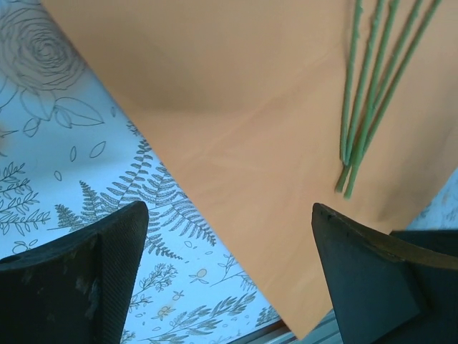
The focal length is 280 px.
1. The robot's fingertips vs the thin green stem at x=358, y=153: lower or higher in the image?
lower
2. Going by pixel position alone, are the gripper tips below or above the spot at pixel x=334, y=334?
above
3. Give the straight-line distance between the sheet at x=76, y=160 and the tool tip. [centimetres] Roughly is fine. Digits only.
9
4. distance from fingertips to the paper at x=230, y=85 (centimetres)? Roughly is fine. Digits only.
9
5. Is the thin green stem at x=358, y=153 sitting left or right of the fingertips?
right
